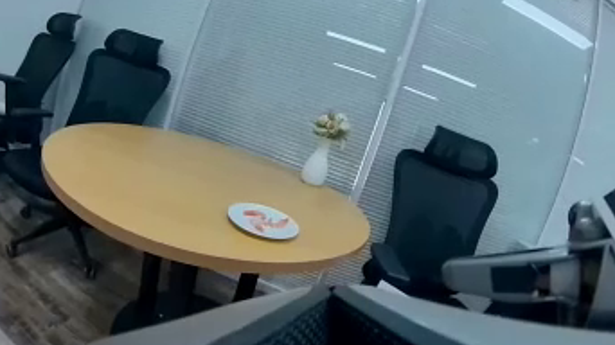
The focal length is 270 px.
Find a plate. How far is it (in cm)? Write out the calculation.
Pixel: (256, 220)
Endpoints: (229, 213), (297, 230)
Span in the image = √((297 − 229)² + (230 − 213)²) = 70 px
True span ≈ 14.7 cm
Depth = focal length × true span / span in the image = 270 × 14.7 / 70 = 56.7 cm
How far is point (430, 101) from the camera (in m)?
1.24
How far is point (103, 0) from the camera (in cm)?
140.8
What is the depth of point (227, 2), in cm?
132.0
